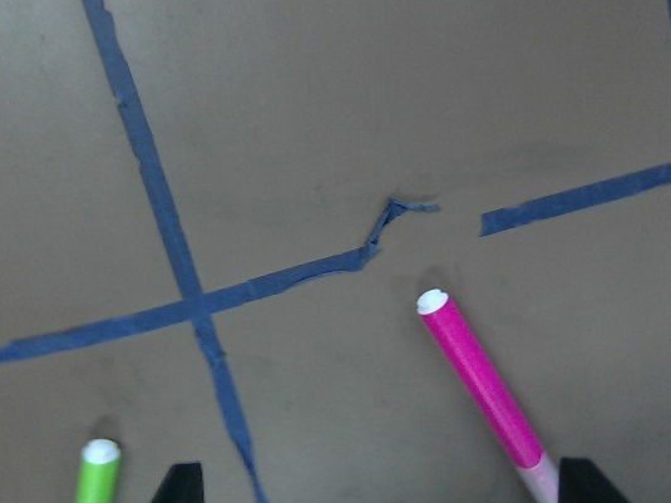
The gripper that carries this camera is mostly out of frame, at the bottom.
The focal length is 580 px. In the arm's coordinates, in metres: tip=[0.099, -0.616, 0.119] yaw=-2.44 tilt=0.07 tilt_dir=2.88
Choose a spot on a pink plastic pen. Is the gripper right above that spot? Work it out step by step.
Pink plastic pen: at (442, 317)
Spot straight below the gripper: (351, 352)
Offset right in the picture ≈ 0.040 m
Offset up in the picture ≈ 0.019 m
Picture right, in the arm's axes = (cos(yaw), sin(yaw)) = (cos(-2.44), sin(-2.44)) = (-0.764, -0.645)
Picture up, in the arm's axes = (-sin(yaw), cos(yaw)) = (0.645, -0.764)
Move = offset right × picture right + offset up × picture up = 0.040 × (-0.764, -0.645) + 0.019 × (0.645, -0.764) = (-0.018, -0.040) m
Target = tip + move = (0.099, -0.616) + (-0.018, -0.040) = (0.081, -0.656) m
Length of the move = √((-0.018)² + (-0.040)²) = 0.044 m
Lined up (within 0.02 m)? 0.044 ≥ 0.02, so no
